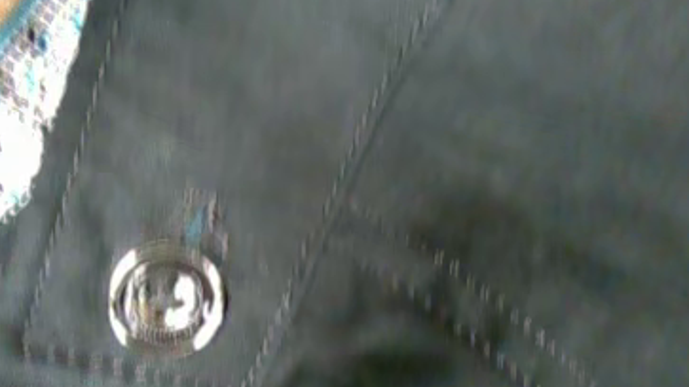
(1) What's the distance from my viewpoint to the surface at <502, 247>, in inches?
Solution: 4.1 inches.
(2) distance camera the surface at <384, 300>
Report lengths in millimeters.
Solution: 100 millimeters.
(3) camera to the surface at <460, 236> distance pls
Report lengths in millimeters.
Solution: 104 millimeters.
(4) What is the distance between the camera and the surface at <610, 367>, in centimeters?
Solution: 10.6 centimeters.
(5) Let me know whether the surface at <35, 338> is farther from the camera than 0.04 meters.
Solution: Yes.
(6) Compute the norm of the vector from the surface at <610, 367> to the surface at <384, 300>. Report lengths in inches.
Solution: 1.6 inches.
